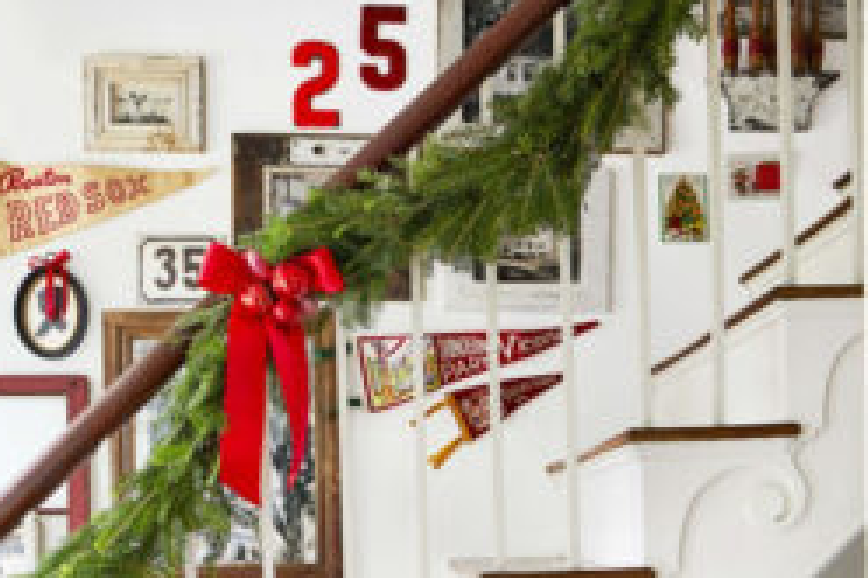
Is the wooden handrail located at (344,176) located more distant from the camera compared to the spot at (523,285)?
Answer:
No
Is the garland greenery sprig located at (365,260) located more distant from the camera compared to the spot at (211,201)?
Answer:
No
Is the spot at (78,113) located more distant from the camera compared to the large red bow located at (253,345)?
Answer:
Yes
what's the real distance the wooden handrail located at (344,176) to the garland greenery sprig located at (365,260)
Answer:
15 cm
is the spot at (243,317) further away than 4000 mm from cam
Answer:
No
